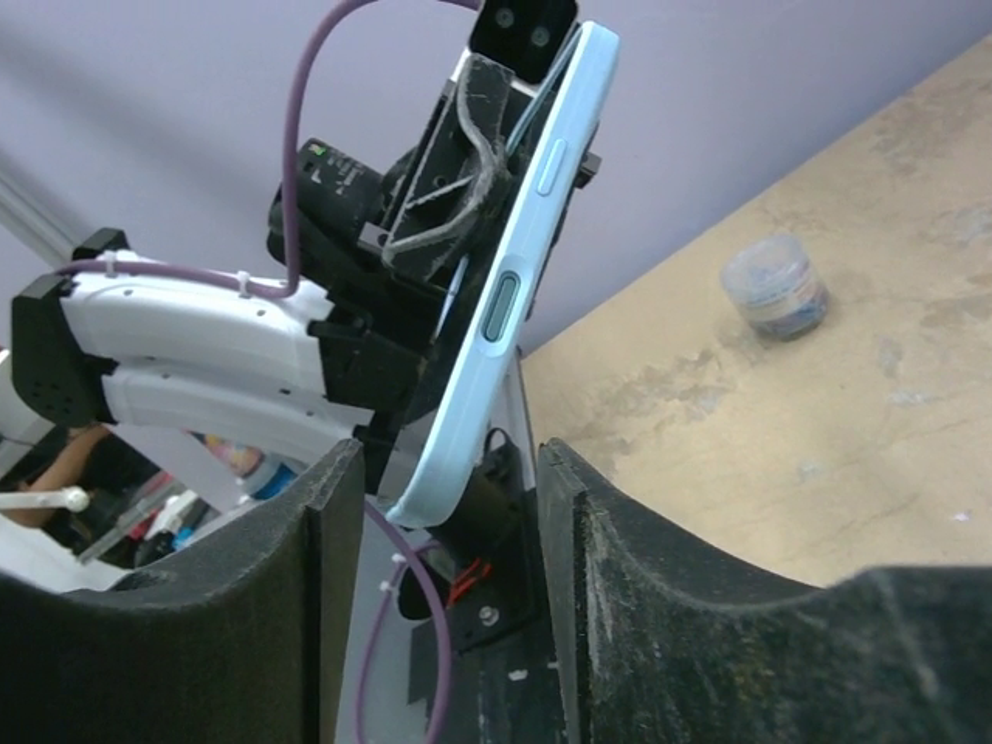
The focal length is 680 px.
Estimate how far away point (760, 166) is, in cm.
66.0
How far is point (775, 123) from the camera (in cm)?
64.0
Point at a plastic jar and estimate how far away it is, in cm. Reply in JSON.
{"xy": [771, 279], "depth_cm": 45.7}
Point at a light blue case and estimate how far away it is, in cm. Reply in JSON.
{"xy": [451, 450], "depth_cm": 15.2}
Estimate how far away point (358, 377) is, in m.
0.404
